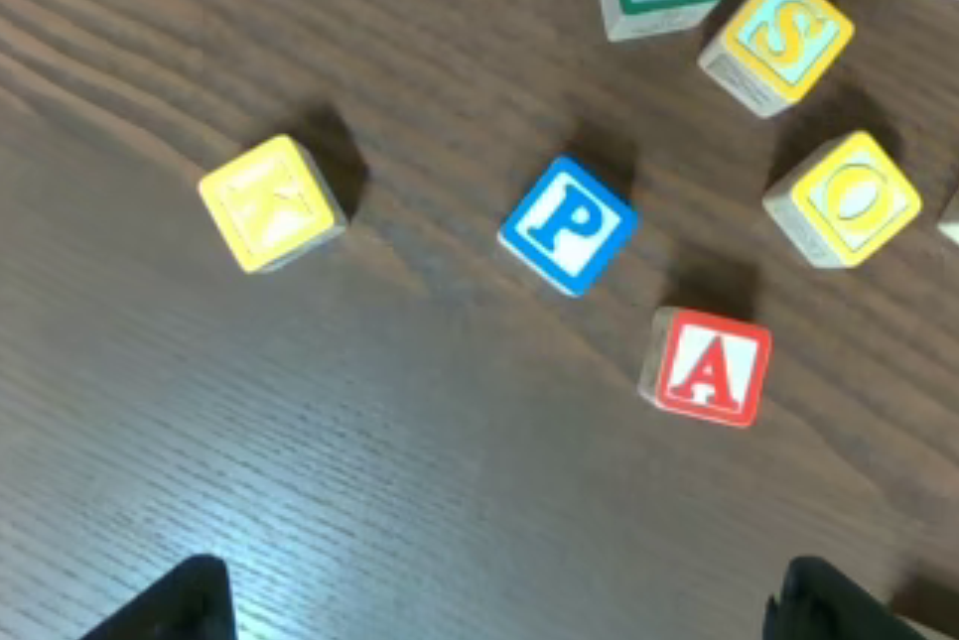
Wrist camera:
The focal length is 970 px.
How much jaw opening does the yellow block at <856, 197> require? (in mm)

30

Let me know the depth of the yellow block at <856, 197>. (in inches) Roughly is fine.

11

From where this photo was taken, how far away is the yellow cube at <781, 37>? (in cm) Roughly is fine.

28

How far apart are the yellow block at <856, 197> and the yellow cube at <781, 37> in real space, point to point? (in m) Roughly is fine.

0.05

